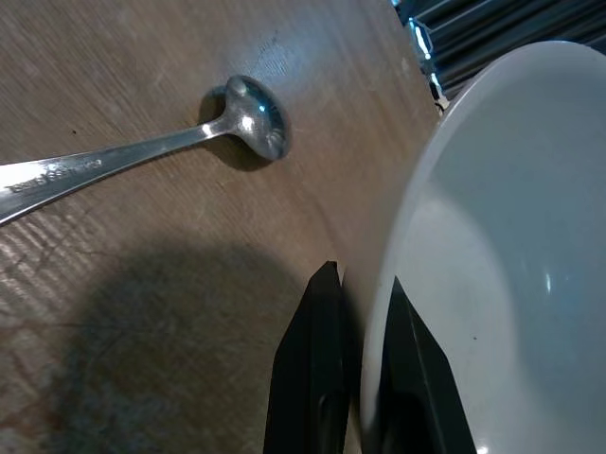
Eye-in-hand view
the spot at (349,139) distance from the white bowl at (492,236): 6.1 inches.
the white bowl at (492,236) depth: 5.6 inches.
measured depth of the spot at (349,139): 10.9 inches.
the spot at (52,359) depth: 3.8 inches.
farthest of the spot at (101,76) and the spot at (50,323): The spot at (101,76).
the spot at (183,134) z-depth: 5.7 inches.
the spot at (195,278) camera range: 5.3 inches.
